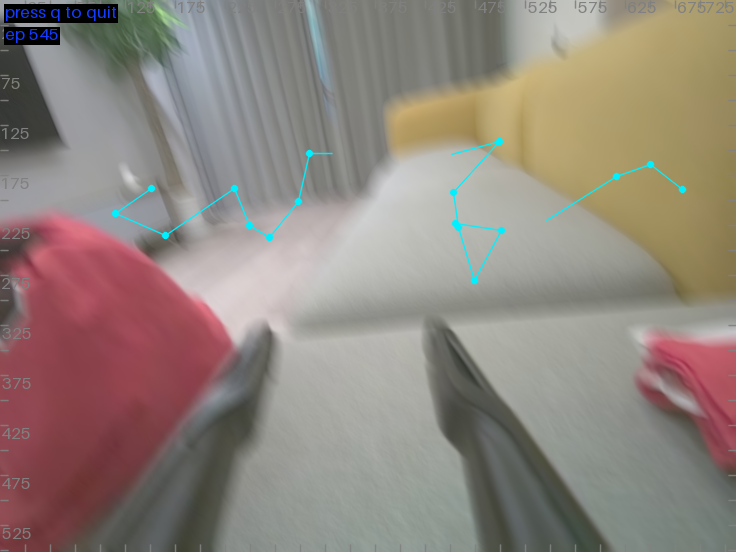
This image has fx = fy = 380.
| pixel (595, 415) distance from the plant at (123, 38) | 12.1 ft |
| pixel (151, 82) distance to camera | 10.8 ft |
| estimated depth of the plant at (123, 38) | 9.1 ft |
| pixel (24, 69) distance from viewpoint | 6.9 ft |
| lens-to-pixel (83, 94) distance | 8.4 ft |
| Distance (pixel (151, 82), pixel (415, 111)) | 7.8 ft |
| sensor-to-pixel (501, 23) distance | 10.1 ft |
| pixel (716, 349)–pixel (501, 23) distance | 11.8 ft |
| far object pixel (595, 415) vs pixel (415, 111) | pixel (415, 111) |
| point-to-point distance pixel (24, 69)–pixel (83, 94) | 1.5 ft |
